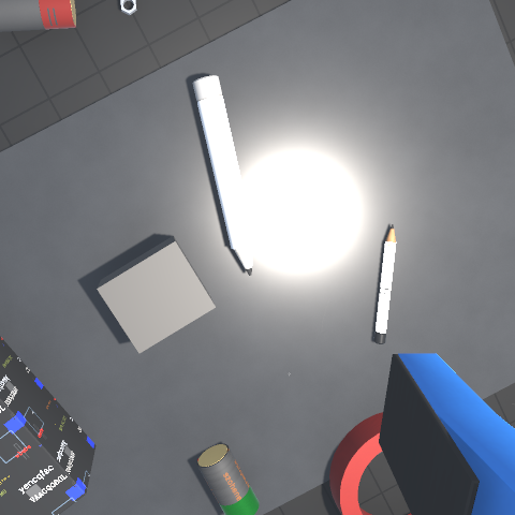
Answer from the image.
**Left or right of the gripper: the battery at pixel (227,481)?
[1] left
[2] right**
2

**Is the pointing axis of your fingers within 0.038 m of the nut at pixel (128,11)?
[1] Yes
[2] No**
2

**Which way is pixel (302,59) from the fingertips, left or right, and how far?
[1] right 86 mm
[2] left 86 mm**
1

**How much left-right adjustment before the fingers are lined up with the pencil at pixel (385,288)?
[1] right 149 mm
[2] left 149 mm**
1

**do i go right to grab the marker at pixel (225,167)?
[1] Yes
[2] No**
1

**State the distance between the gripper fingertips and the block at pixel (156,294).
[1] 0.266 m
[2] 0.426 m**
1

